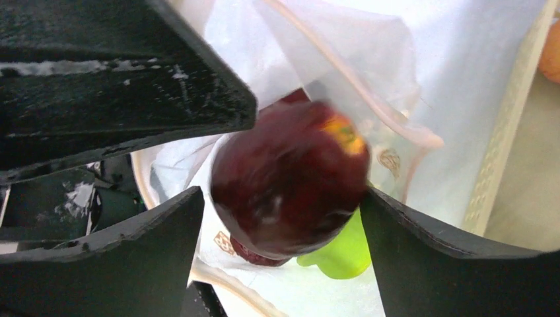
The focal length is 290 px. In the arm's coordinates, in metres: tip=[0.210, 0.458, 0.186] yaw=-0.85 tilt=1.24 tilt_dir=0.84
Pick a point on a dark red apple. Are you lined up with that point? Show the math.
Dark red apple: at (288, 186)
Where the gripper would land if lowered straight down: (281, 192)
Error right in the picture ≈ 0.013 m
Error up in the picture ≈ -0.005 m (as if seen from straight overhead; perspective puts the point's pixel above the landing spot)
Picture right, in the arm's axes = (cos(yaw), sin(yaw)) = (cos(-0.85), sin(-0.85)) = (0.660, -0.751)
Picture up, in the arm's axes = (-sin(yaw), cos(yaw)) = (0.751, 0.660)
Move = error right * picture right + error up * picture up = 0.013 * (0.660, -0.751) + (-0.005) * (0.751, 0.660) = (0.005, -0.013) m
Target = tip + move = (0.210, 0.458) + (0.005, -0.013) = (0.215, 0.445) m
Distance to move = sqrt(0.005^2 + (-0.013)^2) = 0.014 m
Lined up (within 0.02 m)? 0.014 < 0.02, so yes
